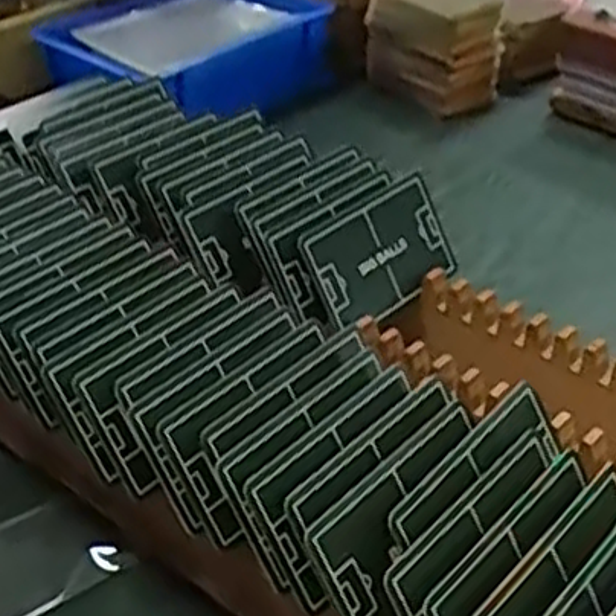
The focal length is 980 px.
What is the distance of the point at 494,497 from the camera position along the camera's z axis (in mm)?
310

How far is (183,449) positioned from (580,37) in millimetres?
511

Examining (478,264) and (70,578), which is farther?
(478,264)

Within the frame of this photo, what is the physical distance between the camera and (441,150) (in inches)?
28.75

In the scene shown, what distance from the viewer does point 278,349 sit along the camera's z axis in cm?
37.6

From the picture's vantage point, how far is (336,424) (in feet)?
1.10

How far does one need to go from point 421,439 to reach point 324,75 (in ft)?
1.83

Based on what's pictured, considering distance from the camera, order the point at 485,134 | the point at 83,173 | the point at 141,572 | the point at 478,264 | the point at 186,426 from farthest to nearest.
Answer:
the point at 485,134, the point at 478,264, the point at 83,173, the point at 141,572, the point at 186,426

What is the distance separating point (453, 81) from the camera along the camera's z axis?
0.74m

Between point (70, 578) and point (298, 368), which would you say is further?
point (70, 578)

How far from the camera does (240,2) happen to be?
816mm

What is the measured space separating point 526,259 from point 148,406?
33.2 centimetres

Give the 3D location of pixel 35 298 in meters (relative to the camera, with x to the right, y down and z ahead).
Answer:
(-0.110, -0.004, 0.397)

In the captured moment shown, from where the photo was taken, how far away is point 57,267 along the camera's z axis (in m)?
0.41

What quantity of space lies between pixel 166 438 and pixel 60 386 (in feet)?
0.16

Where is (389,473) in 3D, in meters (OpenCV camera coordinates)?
(0.027, 0.054, 0.317)

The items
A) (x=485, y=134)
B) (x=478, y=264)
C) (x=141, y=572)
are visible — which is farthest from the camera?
(x=485, y=134)

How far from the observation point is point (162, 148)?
19.64 inches

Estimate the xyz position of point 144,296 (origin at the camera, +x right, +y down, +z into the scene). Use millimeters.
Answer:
(-66, -4, 395)

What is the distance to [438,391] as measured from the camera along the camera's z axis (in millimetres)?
343

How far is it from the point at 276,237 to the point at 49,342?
0.11 m

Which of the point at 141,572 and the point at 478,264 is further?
the point at 478,264

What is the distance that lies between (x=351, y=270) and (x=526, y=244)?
0.723 ft
